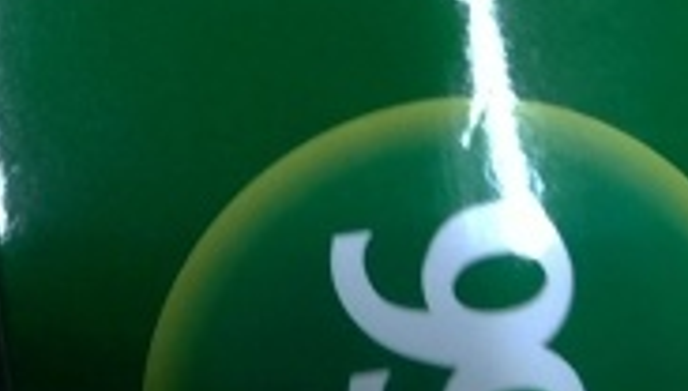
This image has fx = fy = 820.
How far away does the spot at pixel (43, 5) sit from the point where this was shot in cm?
6.2 cm

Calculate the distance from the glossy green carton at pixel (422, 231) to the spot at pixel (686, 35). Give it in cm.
2.8 cm

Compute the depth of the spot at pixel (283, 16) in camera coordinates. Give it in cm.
6.4 cm

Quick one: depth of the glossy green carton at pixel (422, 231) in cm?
6.8 cm

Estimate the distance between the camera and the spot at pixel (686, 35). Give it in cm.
6.8 cm

